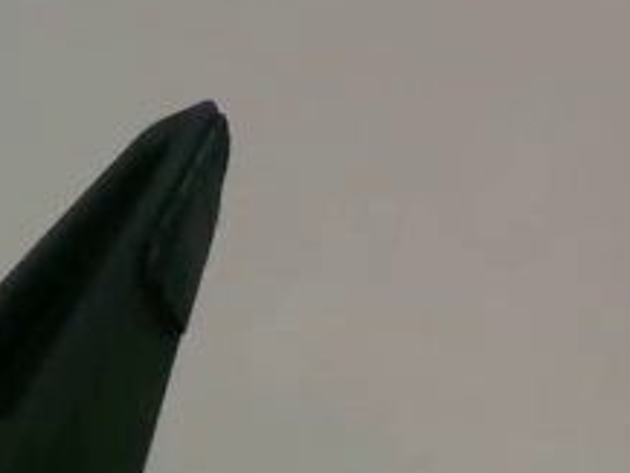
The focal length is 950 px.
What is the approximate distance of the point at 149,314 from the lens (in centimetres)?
10.2

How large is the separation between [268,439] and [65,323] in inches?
11.69

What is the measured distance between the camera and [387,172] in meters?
0.464

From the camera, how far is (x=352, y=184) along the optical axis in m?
0.464

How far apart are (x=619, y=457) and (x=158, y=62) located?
347 mm

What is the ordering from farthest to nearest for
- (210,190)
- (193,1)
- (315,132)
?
(193,1) > (315,132) > (210,190)

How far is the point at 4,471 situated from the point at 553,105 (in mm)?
432

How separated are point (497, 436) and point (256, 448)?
0.297 ft

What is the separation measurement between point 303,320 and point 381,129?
12.1 cm

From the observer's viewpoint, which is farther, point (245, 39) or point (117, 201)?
point (245, 39)

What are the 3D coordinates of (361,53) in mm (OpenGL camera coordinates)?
(27, 103, -534)

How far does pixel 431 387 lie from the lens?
1.241 ft

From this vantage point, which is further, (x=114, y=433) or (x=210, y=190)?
(x=210, y=190)

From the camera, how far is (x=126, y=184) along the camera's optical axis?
4.16 inches

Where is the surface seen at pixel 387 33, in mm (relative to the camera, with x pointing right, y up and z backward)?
(42, 117, -543)

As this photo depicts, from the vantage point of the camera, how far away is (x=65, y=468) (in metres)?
0.082

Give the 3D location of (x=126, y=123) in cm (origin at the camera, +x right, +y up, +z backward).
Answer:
(-9.5, 6.0, -52.8)

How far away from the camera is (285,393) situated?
39.1 centimetres

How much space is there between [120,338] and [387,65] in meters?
0.443

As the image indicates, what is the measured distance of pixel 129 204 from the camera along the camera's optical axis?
4.07 inches

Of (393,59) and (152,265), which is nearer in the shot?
(152,265)

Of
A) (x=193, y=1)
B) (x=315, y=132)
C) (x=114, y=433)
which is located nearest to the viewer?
(x=114, y=433)

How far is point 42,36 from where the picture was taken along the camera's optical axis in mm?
603
